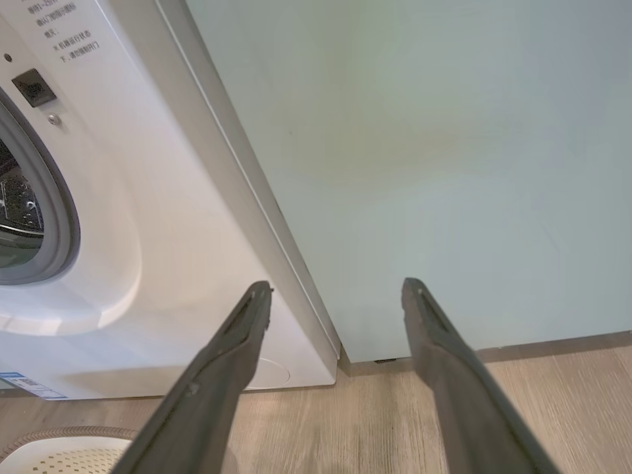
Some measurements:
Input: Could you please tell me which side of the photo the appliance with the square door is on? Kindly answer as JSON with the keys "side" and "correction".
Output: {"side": "left", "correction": "The appliance's door is round, not square."}
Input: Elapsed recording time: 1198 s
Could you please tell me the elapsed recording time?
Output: 1198 s
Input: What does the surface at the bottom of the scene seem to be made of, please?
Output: Wood or wood-look flooring
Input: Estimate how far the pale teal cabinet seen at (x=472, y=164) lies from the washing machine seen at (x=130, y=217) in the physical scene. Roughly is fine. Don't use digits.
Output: two hundred eighty-one millimetres
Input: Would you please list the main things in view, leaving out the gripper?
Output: Washing machine, pale blue-green panel, floor, part of a woven-looking basket
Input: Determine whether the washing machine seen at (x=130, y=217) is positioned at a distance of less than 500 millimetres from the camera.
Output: yep
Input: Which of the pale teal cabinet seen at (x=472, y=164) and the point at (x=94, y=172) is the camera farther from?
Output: the point at (x=94, y=172)
